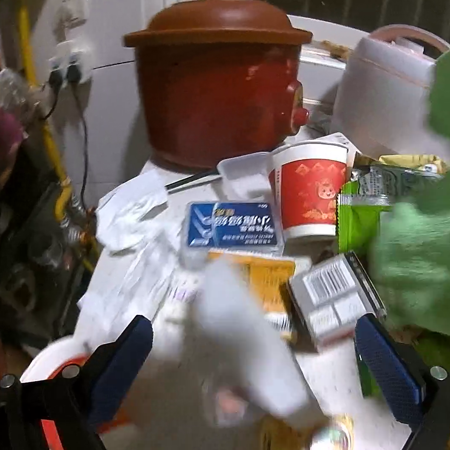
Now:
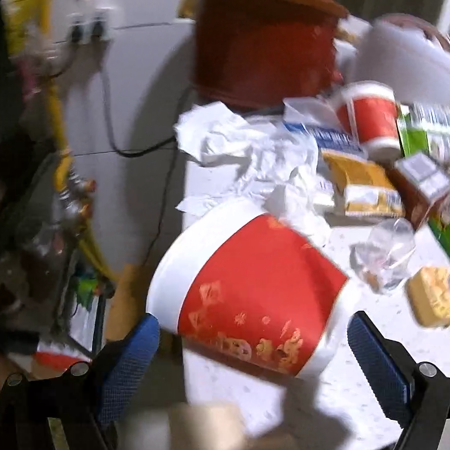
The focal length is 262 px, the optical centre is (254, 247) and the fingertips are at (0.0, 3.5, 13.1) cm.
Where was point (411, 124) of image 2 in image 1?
[359, 197]
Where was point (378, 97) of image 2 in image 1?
[315, 160]
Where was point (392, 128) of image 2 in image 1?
[325, 208]
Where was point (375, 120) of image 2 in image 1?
[300, 199]
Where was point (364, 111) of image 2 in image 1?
[291, 184]
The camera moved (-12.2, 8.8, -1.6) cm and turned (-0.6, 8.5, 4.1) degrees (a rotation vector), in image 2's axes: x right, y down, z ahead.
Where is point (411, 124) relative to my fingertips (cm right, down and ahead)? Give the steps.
Same point in image 1: (359, 197)
Lens distortion: too large to triangulate
Estimated depth ≈ 23.1 cm
Right of the camera ≈ 17.6 cm
Down from the camera ≈ -13.8 cm
From the fingertips = (right, down, depth) − fingertips = (17.6, -13.8, 23.1) − (0.0, 3.5, 13.1) = (17.6, -17.3, 10.0) cm
Between the fingers? no
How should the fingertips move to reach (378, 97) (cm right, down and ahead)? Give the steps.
Same point in image 1: (315, 160)
Lens distortion: too large to triangulate
Estimated depth ≈ 23.2 cm
Right of the camera ≈ 13.8 cm
Down from the camera ≈ -16.7 cm
From the fingertips = (right, down, depth) − fingertips = (13.8, -16.7, 23.2) − (0.0, 3.5, 13.1) = (13.8, -20.2, 10.1) cm
Between the fingers? no
